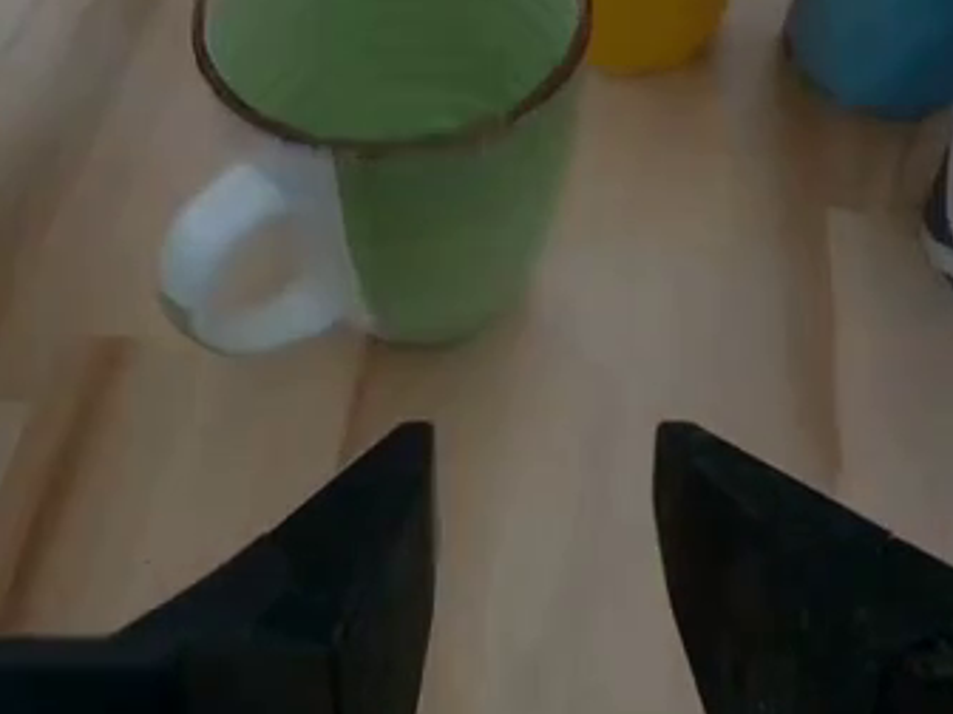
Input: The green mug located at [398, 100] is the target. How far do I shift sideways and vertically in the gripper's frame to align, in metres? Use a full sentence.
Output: To line the gripper up with the green mug located at [398, 100] in its own frame, it should move 0.031 m to the left and 0.024 m up.
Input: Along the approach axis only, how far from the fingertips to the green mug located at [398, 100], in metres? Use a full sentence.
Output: Projected onto the approach axis, the distance from the fingertips to the green mug located at [398, 100] comes to 0.159 m.
